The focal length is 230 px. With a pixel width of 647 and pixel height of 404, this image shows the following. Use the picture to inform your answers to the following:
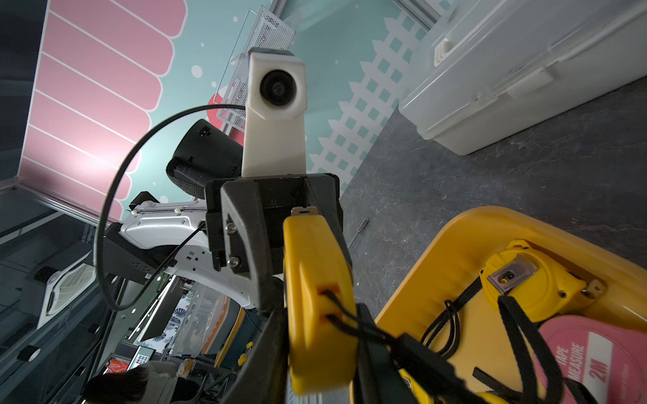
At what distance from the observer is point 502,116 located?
0.897ft

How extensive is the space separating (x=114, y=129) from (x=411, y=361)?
3.157 ft

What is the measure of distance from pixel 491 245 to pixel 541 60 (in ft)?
0.562

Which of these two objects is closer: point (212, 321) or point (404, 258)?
point (404, 258)

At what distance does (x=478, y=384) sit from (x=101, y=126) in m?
1.030

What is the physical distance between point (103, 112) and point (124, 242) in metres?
0.563

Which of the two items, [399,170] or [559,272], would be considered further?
[399,170]

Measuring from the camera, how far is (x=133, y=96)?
0.689 meters

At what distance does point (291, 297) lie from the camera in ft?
0.254

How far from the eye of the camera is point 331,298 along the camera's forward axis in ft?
0.240

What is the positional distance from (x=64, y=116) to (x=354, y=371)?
1.037 metres

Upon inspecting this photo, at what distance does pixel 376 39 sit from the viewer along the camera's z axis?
665mm

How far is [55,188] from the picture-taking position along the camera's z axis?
74.6 cm

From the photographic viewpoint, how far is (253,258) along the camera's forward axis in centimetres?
11.6

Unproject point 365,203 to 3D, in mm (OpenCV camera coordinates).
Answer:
(119, 19, 581)

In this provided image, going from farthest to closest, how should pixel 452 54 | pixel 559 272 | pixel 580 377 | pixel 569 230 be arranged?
pixel 452 54 > pixel 569 230 > pixel 559 272 > pixel 580 377

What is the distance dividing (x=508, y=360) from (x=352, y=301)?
21.8 centimetres

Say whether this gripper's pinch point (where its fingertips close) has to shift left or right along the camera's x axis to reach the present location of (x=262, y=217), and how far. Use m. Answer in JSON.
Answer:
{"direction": "left", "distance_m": 0.033}

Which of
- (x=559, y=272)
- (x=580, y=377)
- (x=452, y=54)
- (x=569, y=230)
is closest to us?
(x=580, y=377)

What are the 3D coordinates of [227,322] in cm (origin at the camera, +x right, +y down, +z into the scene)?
(-36.8, 48.2, 91.8)

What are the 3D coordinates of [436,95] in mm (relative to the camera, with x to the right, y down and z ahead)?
(151, -119, 289)

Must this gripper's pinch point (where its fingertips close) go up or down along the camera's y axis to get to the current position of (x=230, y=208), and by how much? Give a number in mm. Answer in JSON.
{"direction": "up", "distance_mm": 43}

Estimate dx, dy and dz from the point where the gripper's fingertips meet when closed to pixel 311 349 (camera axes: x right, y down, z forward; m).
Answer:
(-0.003, -0.007, -0.026)

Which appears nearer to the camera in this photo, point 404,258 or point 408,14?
point 404,258

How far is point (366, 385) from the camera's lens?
0.208ft

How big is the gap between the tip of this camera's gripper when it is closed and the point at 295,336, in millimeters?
26

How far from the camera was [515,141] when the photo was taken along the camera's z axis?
28.3 centimetres
